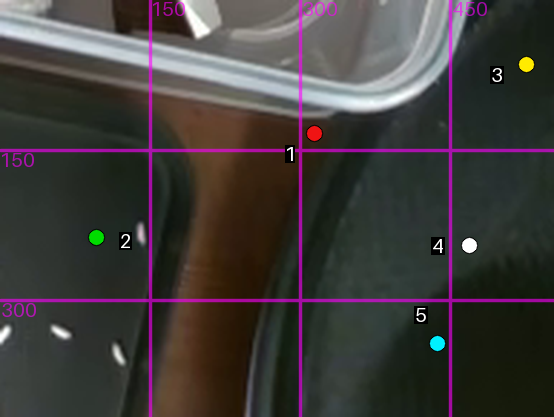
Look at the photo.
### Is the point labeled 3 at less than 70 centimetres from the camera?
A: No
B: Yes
B: Yes

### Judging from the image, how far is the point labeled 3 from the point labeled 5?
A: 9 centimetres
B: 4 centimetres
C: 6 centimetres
A: 9 centimetres

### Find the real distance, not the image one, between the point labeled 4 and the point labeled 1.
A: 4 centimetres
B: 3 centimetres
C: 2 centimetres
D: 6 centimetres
D: 6 centimetres

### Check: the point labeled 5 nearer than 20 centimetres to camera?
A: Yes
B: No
B: No

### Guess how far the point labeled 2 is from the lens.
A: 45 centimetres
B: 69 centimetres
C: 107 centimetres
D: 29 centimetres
D: 29 centimetres

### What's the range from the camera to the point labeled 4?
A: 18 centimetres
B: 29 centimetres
B: 29 centimetres

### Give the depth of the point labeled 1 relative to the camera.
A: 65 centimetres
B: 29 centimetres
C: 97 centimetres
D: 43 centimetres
B: 29 centimetres

